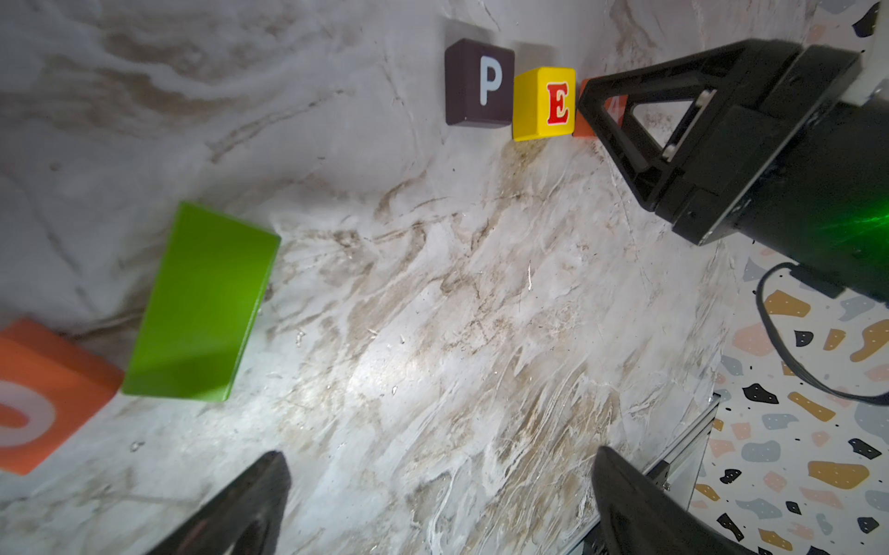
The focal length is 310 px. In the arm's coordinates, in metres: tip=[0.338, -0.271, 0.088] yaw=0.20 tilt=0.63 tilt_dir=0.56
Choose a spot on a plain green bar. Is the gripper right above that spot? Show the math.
Plain green bar: at (203, 303)
Going straight down, the gripper lands at: (355, 362)
Gap right in the picture ~ -0.054 m
Gap up in the picture ~ 0.043 m
Picture right, in the arm's axes = (cos(yaw), sin(yaw)) = (cos(0.20), sin(0.20)) = (0.980, 0.199)
Picture up, in the arm's axes = (-sin(yaw), cos(yaw)) = (-0.199, 0.980)
Move = gap right * picture right + gap up * picture up = -0.054 * (0.980, 0.199) + 0.043 * (-0.199, 0.980) = (-0.061, 0.031) m
New position = tip + move = (0.338, -0.271) + (-0.061, 0.031) = (0.277, -0.240) m
Distance to move = sqrt((-0.061)**2 + 0.031**2) = 0.068 m
Lined up (within 0.02 m)? 0.068 >= 0.02, so no
